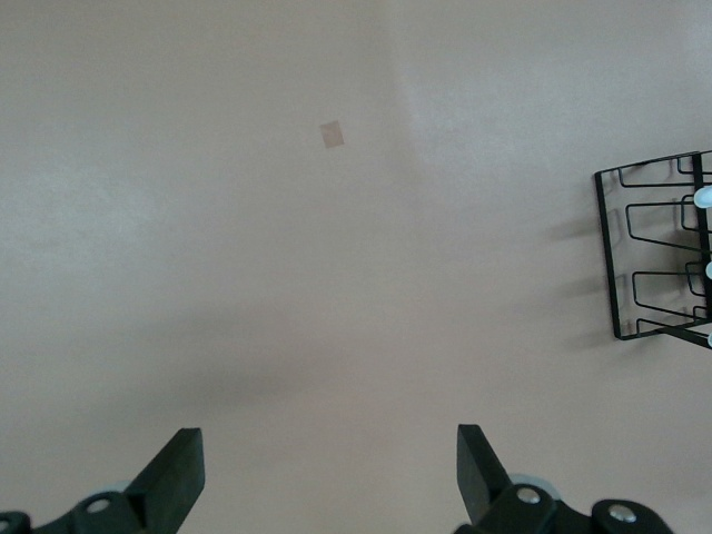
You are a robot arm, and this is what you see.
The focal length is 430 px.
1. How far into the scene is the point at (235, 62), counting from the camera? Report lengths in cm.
About 52.0 cm
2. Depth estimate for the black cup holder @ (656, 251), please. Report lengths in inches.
About 22.2 in
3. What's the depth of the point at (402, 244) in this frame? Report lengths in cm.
About 55.3 cm
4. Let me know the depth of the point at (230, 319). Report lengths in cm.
About 56.0 cm
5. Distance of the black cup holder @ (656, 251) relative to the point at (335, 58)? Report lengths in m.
About 0.484 m
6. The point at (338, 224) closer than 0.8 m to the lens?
Yes
